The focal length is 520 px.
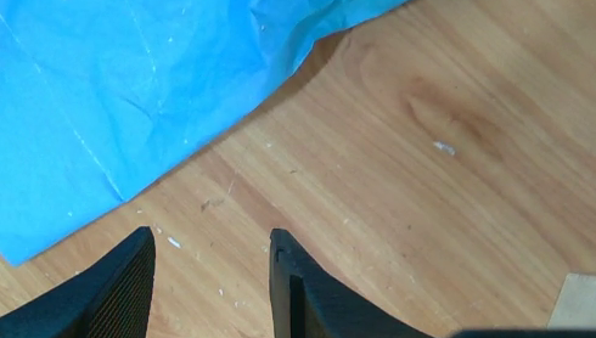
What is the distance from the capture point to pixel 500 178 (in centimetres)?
23.4

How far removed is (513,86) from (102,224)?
22.6 cm

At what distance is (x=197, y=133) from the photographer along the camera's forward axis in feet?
0.826

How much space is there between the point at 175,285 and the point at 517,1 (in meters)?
0.221

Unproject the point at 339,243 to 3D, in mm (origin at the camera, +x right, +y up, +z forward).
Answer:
(20, -37, 263)

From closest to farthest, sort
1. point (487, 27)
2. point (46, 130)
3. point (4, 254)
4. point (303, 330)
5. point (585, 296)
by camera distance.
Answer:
1. point (303, 330)
2. point (487, 27)
3. point (585, 296)
4. point (46, 130)
5. point (4, 254)

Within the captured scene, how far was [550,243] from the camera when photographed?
0.236m

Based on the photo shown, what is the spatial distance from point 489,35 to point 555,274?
0.107 metres

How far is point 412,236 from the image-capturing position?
0.826 feet

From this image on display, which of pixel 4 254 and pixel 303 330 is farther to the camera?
pixel 4 254

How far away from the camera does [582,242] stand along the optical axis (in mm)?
233

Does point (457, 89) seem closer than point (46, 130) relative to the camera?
Yes

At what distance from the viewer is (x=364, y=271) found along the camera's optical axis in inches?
10.39

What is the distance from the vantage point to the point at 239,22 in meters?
0.218

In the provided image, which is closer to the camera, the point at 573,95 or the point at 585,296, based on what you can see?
the point at 573,95

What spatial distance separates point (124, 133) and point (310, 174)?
101 millimetres

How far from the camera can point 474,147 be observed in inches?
9.16

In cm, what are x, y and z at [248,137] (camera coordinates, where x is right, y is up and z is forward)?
(-2.5, 1.5, 25.8)

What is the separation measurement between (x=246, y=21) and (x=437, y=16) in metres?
0.077

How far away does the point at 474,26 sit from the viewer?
217 mm

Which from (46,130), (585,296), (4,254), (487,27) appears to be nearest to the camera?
(487,27)

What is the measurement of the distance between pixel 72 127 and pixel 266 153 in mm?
115

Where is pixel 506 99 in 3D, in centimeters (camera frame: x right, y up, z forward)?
(8.4, 2.8, 22.4)
